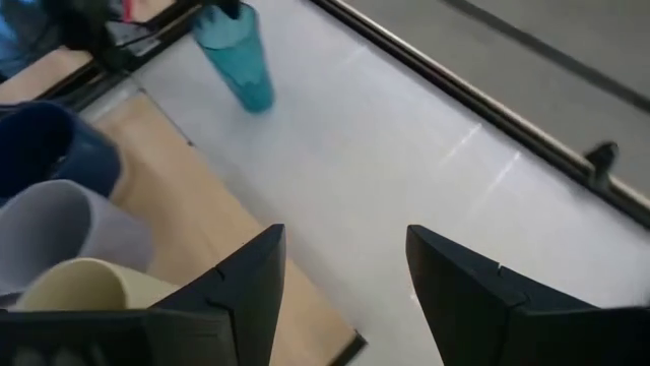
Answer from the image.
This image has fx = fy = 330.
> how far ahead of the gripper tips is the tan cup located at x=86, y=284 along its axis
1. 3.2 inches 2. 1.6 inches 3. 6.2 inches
1
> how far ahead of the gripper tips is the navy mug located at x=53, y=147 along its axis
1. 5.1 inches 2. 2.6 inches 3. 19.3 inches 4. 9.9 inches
4
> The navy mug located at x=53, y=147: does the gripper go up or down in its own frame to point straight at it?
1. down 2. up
1
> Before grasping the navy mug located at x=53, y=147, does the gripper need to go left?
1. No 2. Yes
2
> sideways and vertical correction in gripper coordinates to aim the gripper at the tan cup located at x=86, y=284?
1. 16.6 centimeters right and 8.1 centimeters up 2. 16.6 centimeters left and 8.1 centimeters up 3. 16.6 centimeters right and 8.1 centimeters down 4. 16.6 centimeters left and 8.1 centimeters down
4
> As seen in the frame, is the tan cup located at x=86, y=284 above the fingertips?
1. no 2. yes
1
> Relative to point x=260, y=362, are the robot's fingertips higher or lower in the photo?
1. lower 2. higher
2
